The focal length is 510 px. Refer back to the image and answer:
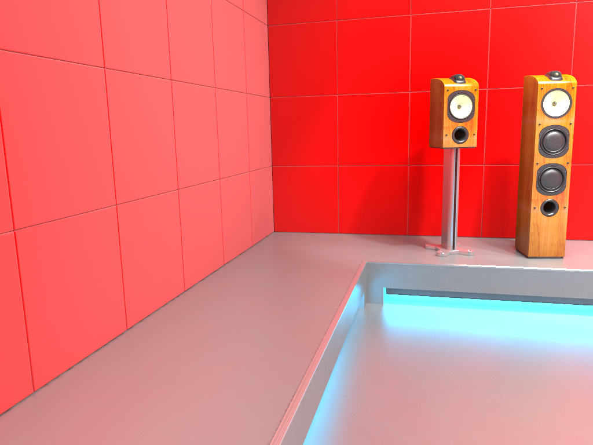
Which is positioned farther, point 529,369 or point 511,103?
point 511,103

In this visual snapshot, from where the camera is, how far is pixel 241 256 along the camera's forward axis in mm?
3172

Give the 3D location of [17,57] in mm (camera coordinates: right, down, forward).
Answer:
(-795, -469, 1462)

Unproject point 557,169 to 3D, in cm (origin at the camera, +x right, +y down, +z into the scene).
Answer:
(146, -30, 287)

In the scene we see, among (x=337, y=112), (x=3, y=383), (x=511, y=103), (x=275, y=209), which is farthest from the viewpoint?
(x=275, y=209)

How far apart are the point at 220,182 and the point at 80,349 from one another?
1.36 meters

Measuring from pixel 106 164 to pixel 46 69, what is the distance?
1.32 ft

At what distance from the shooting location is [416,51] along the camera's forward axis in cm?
345

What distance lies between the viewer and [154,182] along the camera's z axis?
2212mm

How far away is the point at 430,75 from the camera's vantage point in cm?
346

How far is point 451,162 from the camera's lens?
3036mm

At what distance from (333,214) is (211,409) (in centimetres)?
248

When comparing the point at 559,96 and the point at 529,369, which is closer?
the point at 529,369

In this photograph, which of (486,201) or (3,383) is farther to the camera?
(486,201)

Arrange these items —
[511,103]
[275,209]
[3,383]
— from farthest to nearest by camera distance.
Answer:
[275,209]
[511,103]
[3,383]

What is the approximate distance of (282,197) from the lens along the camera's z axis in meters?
3.87

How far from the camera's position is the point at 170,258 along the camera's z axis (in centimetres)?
236

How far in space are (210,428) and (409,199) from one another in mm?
2605

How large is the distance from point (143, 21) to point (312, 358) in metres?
1.49

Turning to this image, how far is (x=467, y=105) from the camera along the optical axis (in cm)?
294

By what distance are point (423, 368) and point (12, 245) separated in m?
1.63

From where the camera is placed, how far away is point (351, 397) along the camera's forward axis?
197 centimetres

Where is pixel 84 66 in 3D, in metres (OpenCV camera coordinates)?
(-0.72, -0.53, 1.75)
